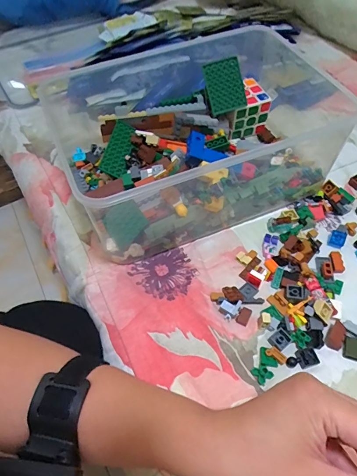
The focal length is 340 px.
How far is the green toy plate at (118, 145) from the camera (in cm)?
44.9
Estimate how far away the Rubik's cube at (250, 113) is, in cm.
50.1
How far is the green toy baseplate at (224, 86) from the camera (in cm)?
45.8
